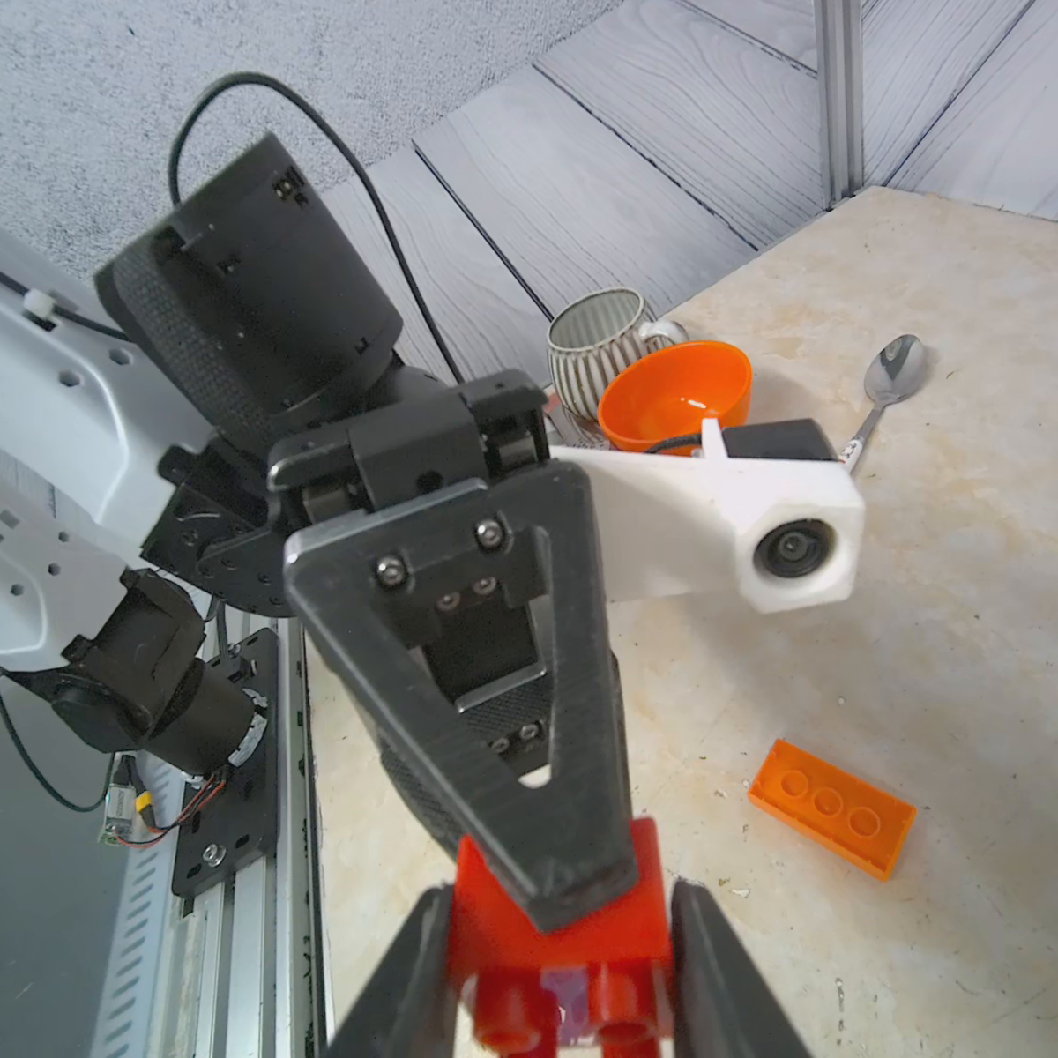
### Dragging the orange brick seen at (819, 799) to the left in the image: toward the centre or away from the centre?
toward the centre

### If the camera fired its flash, would the orange brick seen at (819, 799) catch more of that light than the spoon seen at (895, 372)?
yes

### Is it true that the spoon seen at (895, 372) is anywhere but the right half of the image?
no

